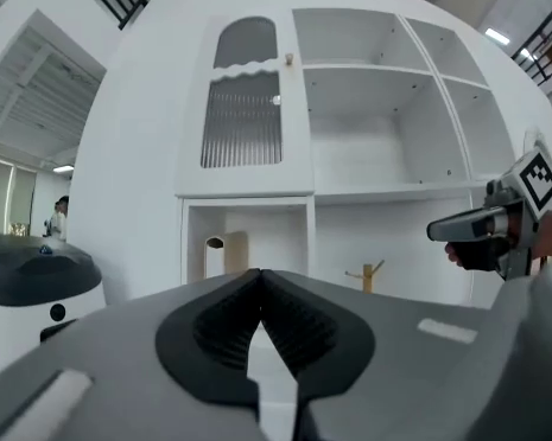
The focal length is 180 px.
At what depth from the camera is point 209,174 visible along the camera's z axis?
34.0cm

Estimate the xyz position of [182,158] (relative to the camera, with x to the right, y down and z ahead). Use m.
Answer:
(-0.207, -0.134, 0.346)

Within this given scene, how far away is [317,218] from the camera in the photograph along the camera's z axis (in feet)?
1.899

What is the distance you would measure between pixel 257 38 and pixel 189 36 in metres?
0.789

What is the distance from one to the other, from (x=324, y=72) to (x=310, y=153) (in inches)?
9.53

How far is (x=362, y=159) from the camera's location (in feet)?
1.830

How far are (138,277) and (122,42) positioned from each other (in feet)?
5.973

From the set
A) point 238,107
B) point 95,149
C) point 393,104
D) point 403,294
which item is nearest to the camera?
point 238,107

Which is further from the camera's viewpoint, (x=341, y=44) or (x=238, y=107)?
(x=341, y=44)

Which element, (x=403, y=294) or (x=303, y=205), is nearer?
(x=303, y=205)

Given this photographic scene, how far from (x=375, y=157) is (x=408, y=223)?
256 mm

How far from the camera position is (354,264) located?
573mm

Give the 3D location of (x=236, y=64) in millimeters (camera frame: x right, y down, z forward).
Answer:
(-92, -390, 339)

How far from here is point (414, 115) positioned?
43.8 centimetres

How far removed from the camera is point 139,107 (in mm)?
643

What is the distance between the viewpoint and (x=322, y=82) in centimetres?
38.3

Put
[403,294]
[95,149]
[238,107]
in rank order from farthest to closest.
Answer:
[95,149] → [403,294] → [238,107]

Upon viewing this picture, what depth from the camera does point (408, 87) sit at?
36.7cm

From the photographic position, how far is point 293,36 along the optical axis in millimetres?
326

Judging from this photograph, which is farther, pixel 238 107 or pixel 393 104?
pixel 393 104

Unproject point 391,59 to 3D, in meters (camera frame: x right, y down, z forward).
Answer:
(0.452, -0.567, 0.446)

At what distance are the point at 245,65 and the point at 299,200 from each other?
360 millimetres

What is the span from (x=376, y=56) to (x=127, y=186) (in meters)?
1.225
